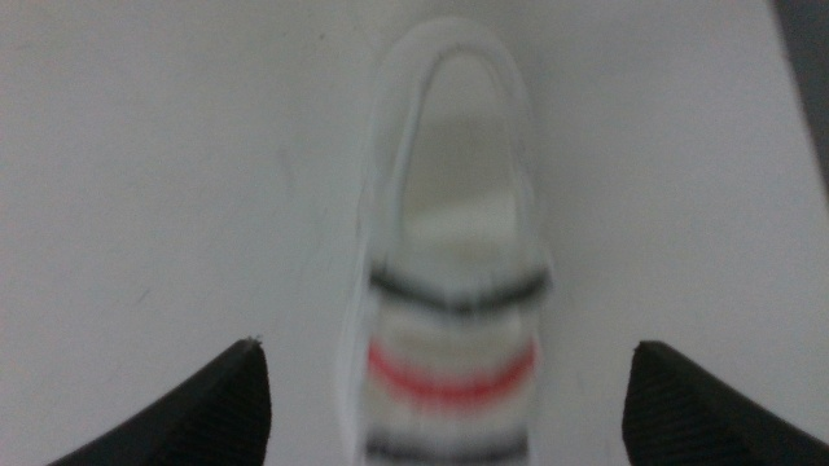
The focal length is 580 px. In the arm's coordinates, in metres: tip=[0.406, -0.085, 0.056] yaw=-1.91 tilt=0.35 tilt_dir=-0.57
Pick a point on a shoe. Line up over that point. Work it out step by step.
Shoe: pixel (451, 298)
Going straight down, the gripper lands at: (424, 355)
Gap right in the picture ≈ 0.007 m
Gap up in the picture ≈ 0.015 m
Picture right, in the arm's axes = (cos(yaw), sin(yaw)) = (cos(-1.91), sin(-1.91)) = (-0.333, -0.943)
Picture up, in the arm's axes = (-sin(yaw), cos(yaw)) = (0.943, -0.333)
Move = gap right × picture right + gap up × picture up = 0.007 × (-0.333, -0.943) + 0.015 × (0.943, -0.333) = (0.012, -0.012) m
Goal = tip + move = (0.406, -0.085) + (0.012, -0.012) = (0.418, -0.097) m
Distance to move = √(0.012² + (-0.012)²) = 0.017 m
Lined up already (within 0.02 m)? 0.017 < 0.02, so yes
